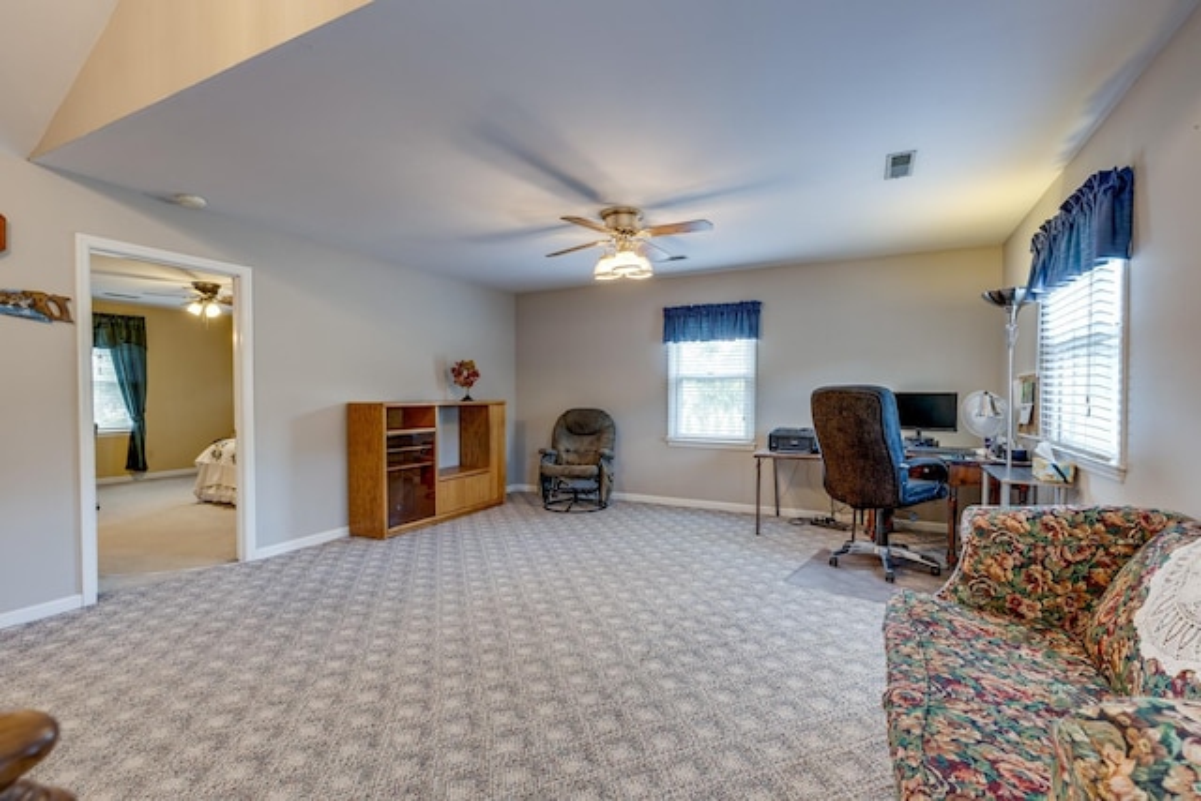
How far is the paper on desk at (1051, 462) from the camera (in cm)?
282.6
